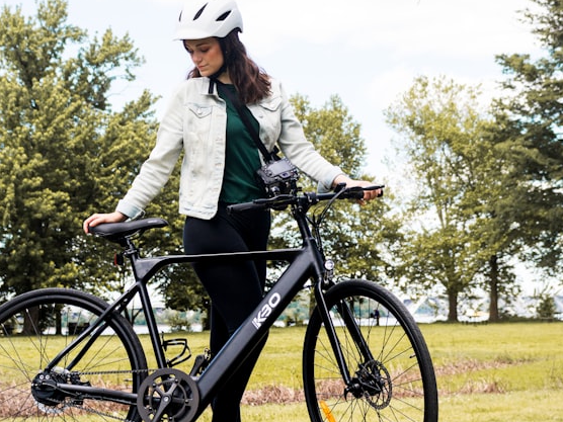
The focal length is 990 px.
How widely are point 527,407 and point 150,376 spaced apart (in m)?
6.47

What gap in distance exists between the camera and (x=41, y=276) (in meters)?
35.6

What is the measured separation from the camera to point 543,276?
46002 millimetres

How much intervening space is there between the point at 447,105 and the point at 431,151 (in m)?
2.67

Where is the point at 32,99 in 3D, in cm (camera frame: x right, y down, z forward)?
(-970, -435, 3823)

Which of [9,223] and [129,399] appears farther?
[9,223]

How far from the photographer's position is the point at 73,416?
449 centimetres

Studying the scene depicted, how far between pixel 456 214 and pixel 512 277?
437 cm

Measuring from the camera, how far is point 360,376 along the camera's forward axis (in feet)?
13.6

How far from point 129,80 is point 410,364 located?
129 ft

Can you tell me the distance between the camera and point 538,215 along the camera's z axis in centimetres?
4171

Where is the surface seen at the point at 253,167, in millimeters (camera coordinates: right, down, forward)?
(-127, -198, 4507)

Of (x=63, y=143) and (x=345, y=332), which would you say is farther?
(x=63, y=143)

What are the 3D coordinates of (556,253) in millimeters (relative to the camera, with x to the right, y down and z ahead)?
(11638, 1803, 42699)

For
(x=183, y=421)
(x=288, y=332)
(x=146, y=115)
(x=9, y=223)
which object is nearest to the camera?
(x=183, y=421)

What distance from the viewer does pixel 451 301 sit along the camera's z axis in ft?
167

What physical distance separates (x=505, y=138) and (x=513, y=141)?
168cm

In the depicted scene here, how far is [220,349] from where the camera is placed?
4.38m

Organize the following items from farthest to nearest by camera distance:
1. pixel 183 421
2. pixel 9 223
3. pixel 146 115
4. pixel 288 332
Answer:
pixel 146 115 > pixel 9 223 > pixel 288 332 > pixel 183 421

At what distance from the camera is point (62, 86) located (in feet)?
125

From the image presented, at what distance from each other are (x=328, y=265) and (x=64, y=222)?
3267 cm

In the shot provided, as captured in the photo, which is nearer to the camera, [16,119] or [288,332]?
[288,332]

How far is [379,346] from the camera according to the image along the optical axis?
4.12 metres
